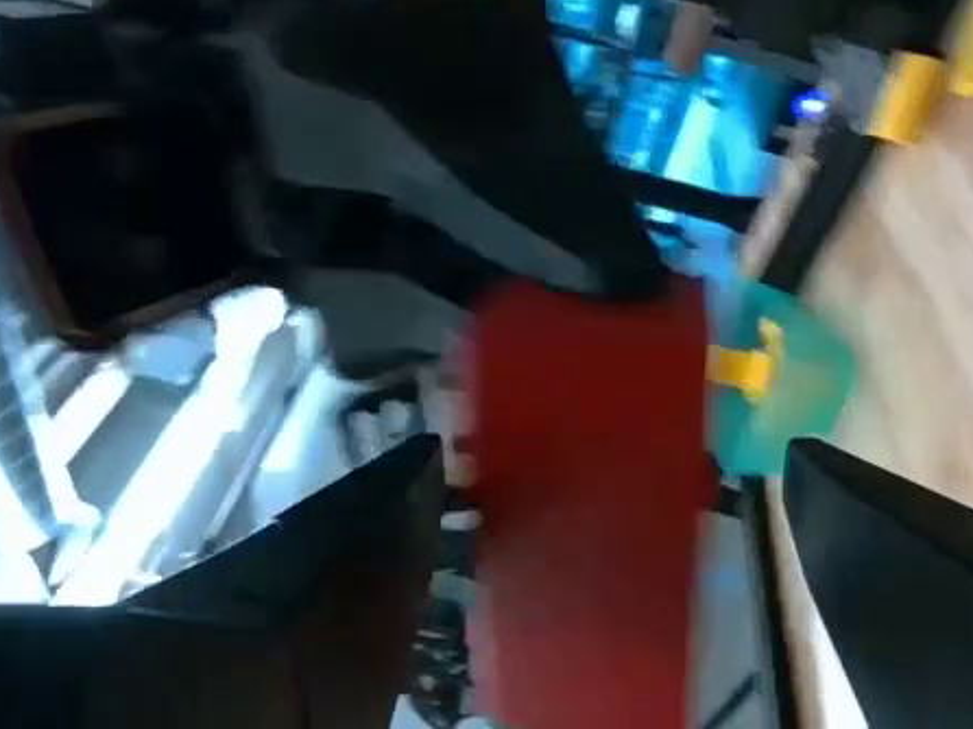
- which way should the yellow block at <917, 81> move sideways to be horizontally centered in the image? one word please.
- left
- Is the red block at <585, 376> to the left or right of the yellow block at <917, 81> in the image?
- left
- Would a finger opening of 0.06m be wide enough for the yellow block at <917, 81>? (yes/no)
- yes
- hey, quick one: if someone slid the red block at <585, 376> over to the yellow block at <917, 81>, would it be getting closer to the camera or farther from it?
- farther
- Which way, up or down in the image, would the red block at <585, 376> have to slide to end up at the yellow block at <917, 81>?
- up
